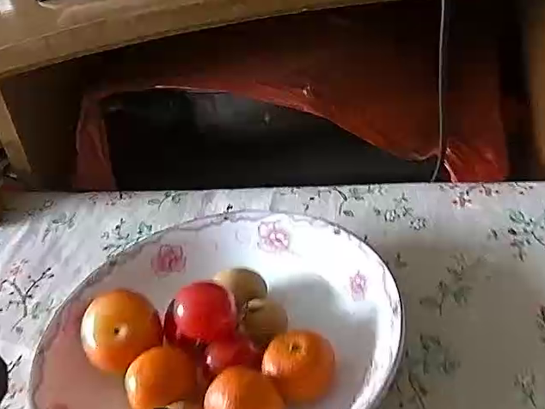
Planning a pinch grasp: is the tomato at (x=201, y=310) narrower than the 0.068 m finger gap? (yes/no)

yes

How wide must the gripper open to fit around the orange at (x=301, y=364)? Tell me briefly.

I'd say 0.030 m.

From where this photo was taken, how far away is the tomato at (x=201, y=310)? Tell me briefly.

Approximately 0.285 m.

